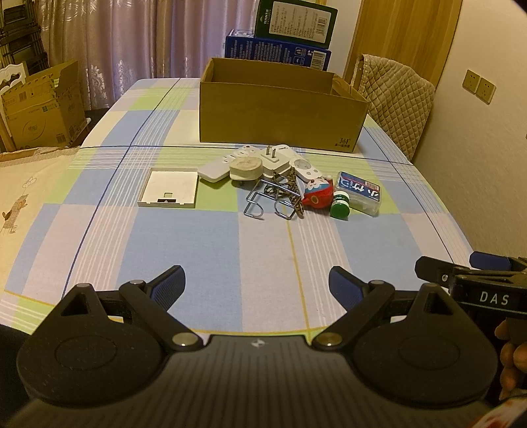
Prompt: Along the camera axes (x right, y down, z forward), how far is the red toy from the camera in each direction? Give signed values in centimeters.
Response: (8.8, -2.1, 35.2)

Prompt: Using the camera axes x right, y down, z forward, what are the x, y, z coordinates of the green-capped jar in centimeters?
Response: (12.4, -0.5, 35.7)

